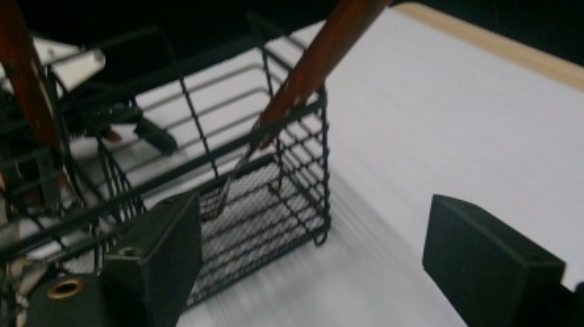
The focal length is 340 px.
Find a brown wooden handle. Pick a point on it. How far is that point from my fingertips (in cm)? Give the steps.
Where the fingertips would meet: pixel (306, 214), depth ≈ 11.2 cm
Brown wooden handle: pixel (298, 82), depth ≈ 14.2 cm
Ahead = object depth - fingertip depth = 14.2 - 11.2 = 3.0 cm
Right of the fingertips ≈ -0.1 cm
Down from the fingertips ≈ -5.3 cm
Total distance = sqrt(ahead^2 + right^2 + down^2) = sqrt(3.0^2 + (-0.1)^2 + (-5.3)^2) = 6.1 cm
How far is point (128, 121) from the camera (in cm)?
31.0
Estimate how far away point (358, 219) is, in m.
0.261
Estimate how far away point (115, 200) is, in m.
0.129
